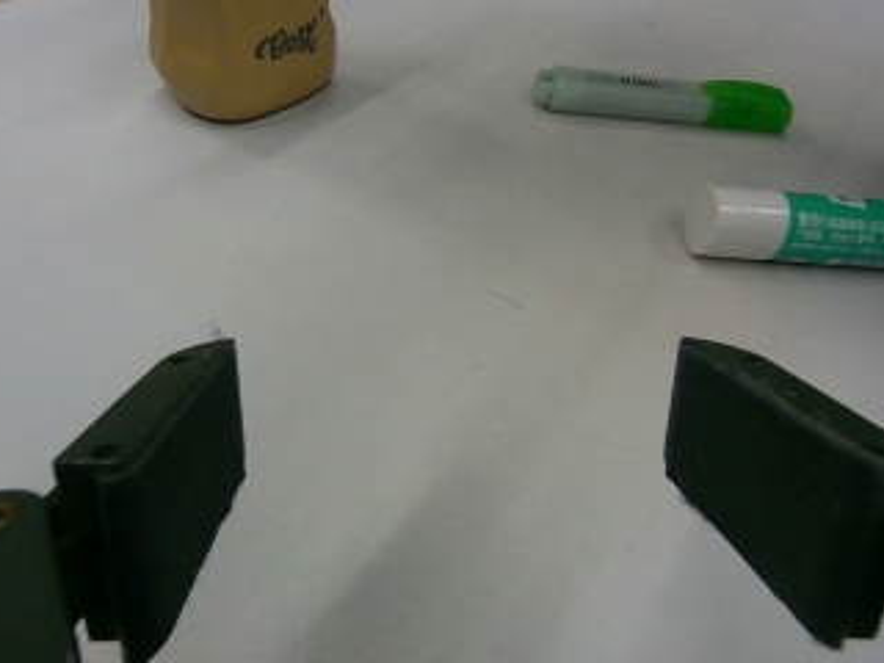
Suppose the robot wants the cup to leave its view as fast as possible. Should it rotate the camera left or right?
right

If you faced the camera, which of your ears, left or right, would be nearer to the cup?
right

